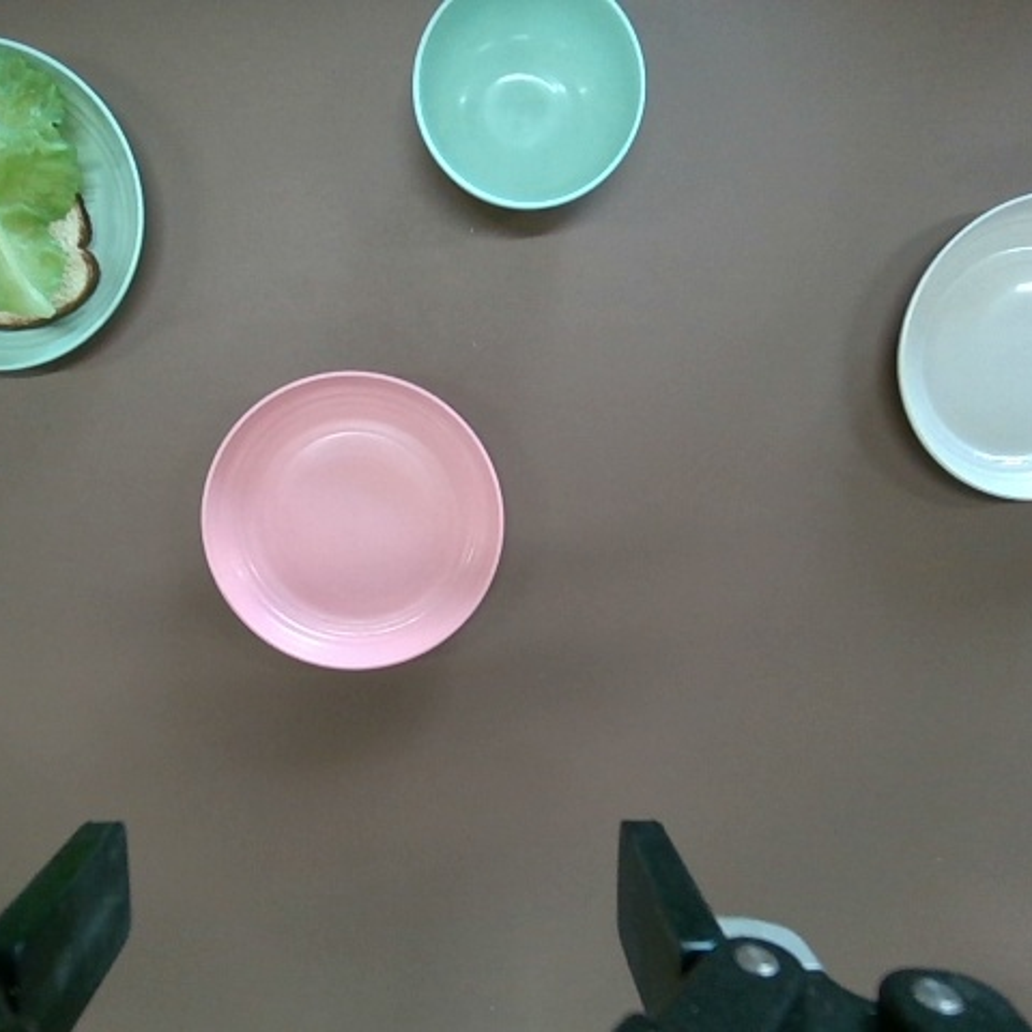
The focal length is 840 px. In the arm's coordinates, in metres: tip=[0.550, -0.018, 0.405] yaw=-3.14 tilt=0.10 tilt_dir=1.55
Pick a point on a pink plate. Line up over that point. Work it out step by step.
Pink plate: pixel (353, 519)
Spot straight below the gripper: (414, 505)
Error right in the picture ≈ -0.041 m
Error up in the picture ≈ -0.009 m
Picture right, in the arm's axes = (cos(yaw), sin(yaw)) = (cos(-3.14), sin(-3.14)) = (-1.000, -0.002)
Picture up, in the arm's axes = (-sin(yaw), cos(yaw)) = (0.002, -1.000)
Move = error right × picture right + error up × picture up = -0.041 × (-1.000, -0.002) + (-0.009) × (0.002, -1.000) = (0.041, 0.009) m
Goal = tip + move = (0.550, -0.018) + (0.041, 0.009) = (0.591, -0.009) m
Distance to move = √(0.041² + 0.009²) = 0.042 m
Already lined up (within 0.02 m)? 0.042 ≥ 0.02, so no
